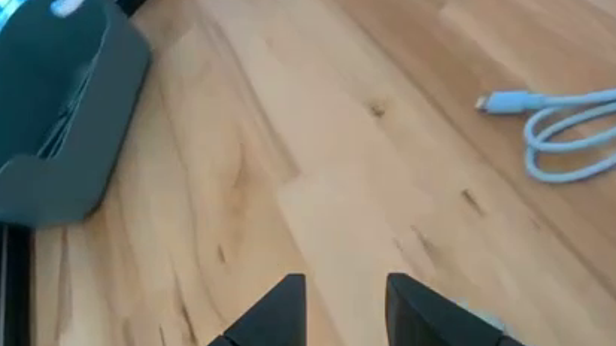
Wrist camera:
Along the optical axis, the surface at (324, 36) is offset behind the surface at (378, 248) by 9.3 cm.
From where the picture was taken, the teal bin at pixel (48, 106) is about 47.3 cm away.
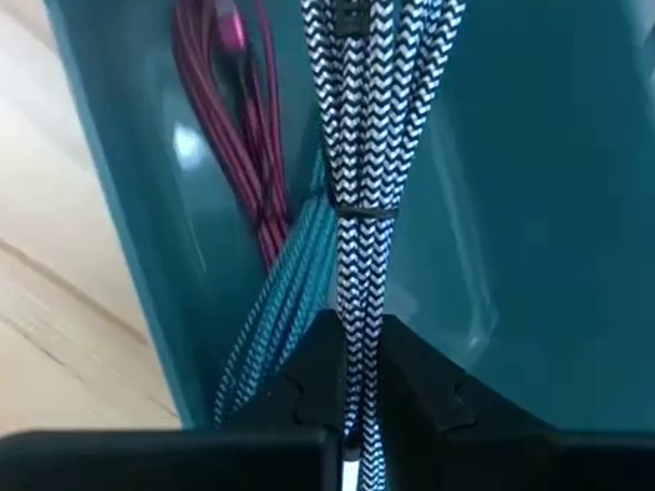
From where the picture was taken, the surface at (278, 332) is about 14.5 cm away.
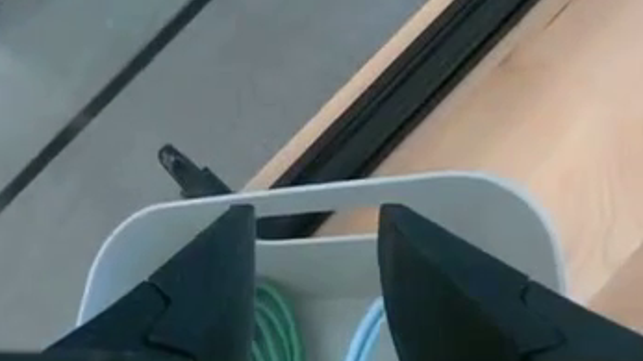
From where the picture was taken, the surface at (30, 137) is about 191.1 cm away.
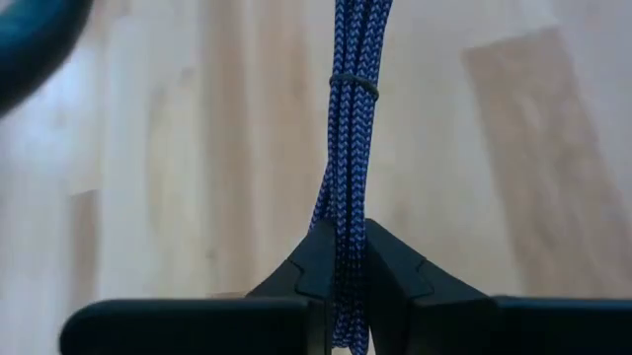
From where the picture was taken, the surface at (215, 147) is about 21.8 cm away.
